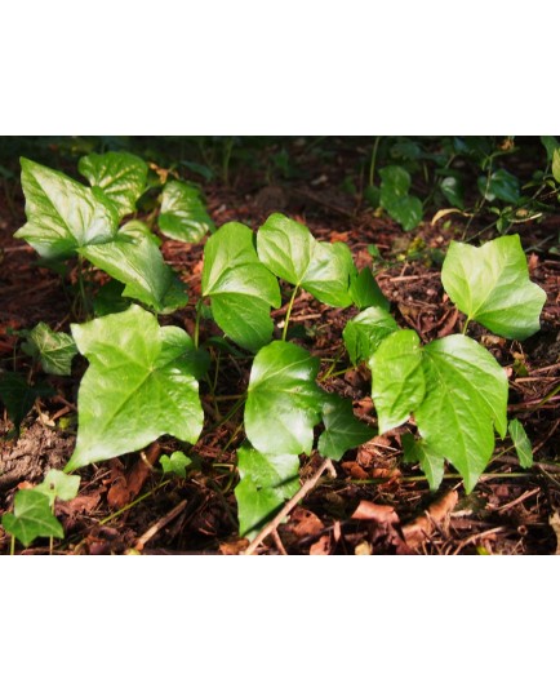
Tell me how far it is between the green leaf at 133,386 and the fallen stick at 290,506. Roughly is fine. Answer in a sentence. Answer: As the crow flies, the green leaf at 133,386 to the fallen stick at 290,506 is 127 mm.
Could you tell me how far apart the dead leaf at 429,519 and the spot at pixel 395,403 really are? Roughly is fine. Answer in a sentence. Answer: The estimated distance from the spot at pixel 395,403 to the dead leaf at 429,519 is 112 mm.
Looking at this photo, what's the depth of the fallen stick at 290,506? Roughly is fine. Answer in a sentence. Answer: From where the picture was taken, the fallen stick at 290,506 is about 595 mm away.
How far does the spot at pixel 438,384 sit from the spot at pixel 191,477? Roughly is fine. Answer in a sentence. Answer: The vector from the spot at pixel 191,477 to the spot at pixel 438,384 has a length of 184 mm.
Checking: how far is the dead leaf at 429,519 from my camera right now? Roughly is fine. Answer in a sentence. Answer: From the lens, the dead leaf at 429,519 is about 611 mm away.
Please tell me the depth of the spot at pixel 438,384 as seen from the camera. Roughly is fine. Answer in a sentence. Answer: From where the picture was taken, the spot at pixel 438,384 is about 550 mm away.
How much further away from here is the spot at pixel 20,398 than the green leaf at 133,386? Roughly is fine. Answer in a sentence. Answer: Depth-wise, the spot at pixel 20,398 exceeds the green leaf at 133,386 by 105 mm.
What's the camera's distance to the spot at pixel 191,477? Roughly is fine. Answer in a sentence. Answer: Along the camera's viewing axis, the spot at pixel 191,477 is 641 mm out.
